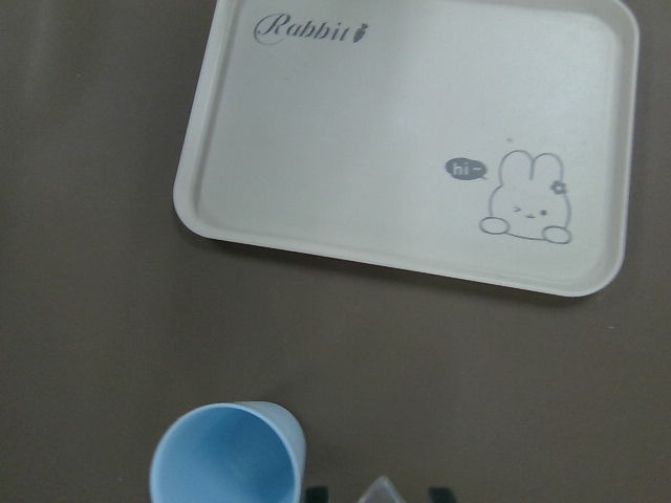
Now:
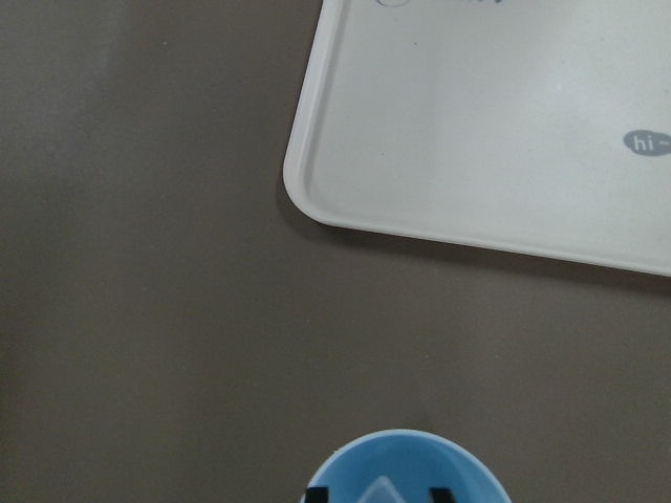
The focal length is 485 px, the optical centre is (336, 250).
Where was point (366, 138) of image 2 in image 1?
[244, 164]
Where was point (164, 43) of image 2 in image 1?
[78, 76]
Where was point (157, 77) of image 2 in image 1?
[73, 107]
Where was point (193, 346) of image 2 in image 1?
[108, 335]
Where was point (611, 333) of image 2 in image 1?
[422, 321]
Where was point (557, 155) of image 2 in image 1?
[393, 179]
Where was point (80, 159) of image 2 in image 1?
[12, 181]
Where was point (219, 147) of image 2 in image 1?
[126, 170]
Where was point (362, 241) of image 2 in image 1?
[239, 250]
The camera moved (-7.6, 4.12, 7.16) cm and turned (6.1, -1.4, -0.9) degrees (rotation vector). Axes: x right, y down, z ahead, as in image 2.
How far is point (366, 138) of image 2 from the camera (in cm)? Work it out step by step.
Match in image 1: (244, 164)
Lens distortion: small
Without the rotation = (244, 164) rotated by (-6.1, 1.4, 0.9) degrees = (258, 215)
Disparity in x = 258 - 366 = -108 px
Pixels from centre = 258 - 336 = -78 px
Depth = (focal length × move right - pixels from centre × move ahead) / disparity = (485 × (-7.6) - (-78) × 7.16) / (-108) = (-3686 - (-558.48)) / (-108) = -3127.52 / (-108) = 29.0 cm
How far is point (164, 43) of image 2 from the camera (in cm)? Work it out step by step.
Match in image 1: (78, 76)
Lens distortion: small
Without the rotation = (78, 76) rotated by (-6.1, 1.4, 0.9) degrees = (103, 130)
Disparity in y = 130 - 43 = 87 px
Pixels from centre = 130 - 250 = -120 px
Depth = (focal length × move down - pixels from centre × move ahead) / disparity = (485 × 4.12 - (-120) × 7.16) / 87 = (1998.2 - (-859.2)) / 87 = 2857.4 / 87 = 32.8 cm
